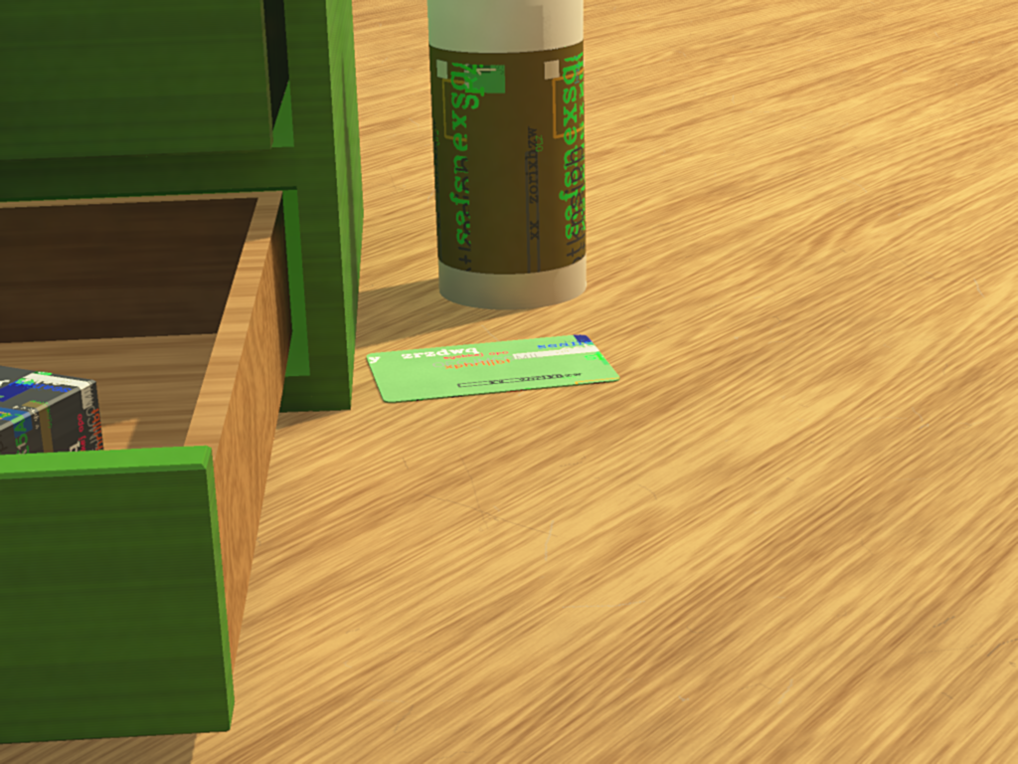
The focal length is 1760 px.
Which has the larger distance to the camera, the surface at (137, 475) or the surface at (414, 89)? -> surface at (414, 89)
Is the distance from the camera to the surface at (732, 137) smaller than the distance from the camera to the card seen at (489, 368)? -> no
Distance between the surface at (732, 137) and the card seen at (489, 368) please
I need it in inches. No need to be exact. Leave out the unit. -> 16
